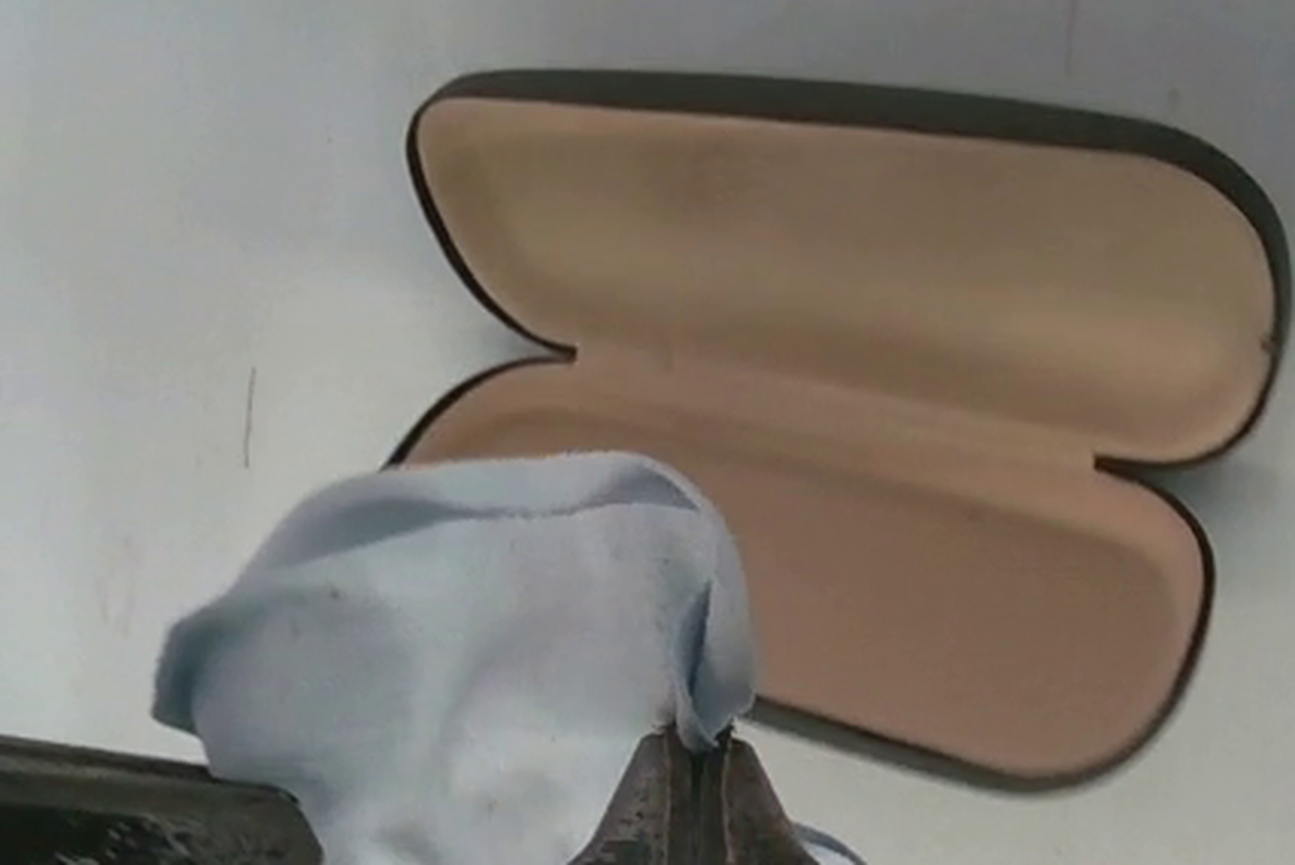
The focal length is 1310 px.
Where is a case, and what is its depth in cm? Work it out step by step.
Location: (911, 305)
Edge pixels: (775, 703), (870, 88)
Apparent span = √((870 - 775)² + (703 - 88)²) = 622 px
True span ≈ 10.8 cm
Depth = focal length · true span / apparent span = 1310 · 10.8 / 622 = 22.7 cm
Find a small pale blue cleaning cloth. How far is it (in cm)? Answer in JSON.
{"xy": [480, 617], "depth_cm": 15.4}
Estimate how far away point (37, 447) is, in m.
0.378
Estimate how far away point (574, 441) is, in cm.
26.2
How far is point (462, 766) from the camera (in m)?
0.163
